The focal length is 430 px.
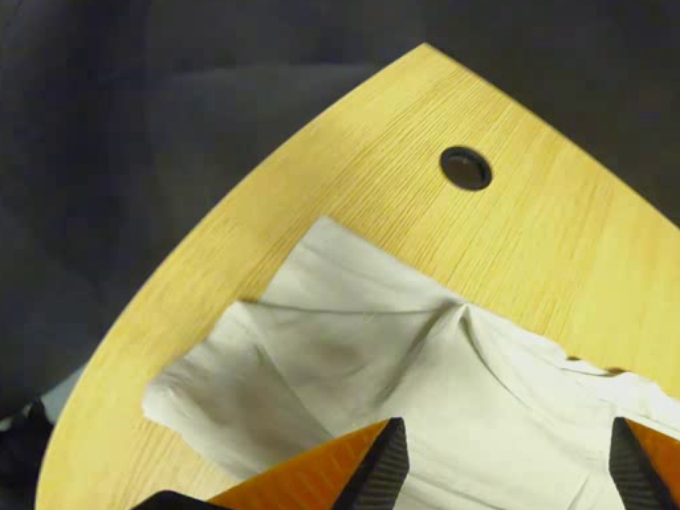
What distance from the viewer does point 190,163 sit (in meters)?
0.532

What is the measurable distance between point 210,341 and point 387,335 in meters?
0.140

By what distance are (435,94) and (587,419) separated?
43.8cm

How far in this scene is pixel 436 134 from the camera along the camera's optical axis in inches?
17.27

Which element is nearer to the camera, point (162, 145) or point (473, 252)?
point (473, 252)

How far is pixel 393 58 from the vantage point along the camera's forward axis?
1.695 feet

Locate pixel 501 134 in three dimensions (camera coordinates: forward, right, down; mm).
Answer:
(458, 183, -165)

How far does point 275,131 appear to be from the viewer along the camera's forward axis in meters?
0.535

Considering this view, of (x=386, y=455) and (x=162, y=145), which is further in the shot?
(x=162, y=145)

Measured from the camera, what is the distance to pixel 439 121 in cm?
44.9

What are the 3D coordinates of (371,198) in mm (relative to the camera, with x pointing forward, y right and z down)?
(390, 28, -59)

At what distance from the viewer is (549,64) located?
37.9 centimetres

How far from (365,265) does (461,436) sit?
17.6 cm

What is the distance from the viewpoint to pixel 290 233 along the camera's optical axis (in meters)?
0.362

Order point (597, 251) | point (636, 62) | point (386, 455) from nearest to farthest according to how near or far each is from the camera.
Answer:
point (386, 455) → point (636, 62) → point (597, 251)

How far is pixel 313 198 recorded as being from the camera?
1.251ft

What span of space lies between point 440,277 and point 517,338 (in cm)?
9.2

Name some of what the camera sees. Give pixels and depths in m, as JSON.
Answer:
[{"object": "trousers", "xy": [459, 421], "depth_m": 0.302}]
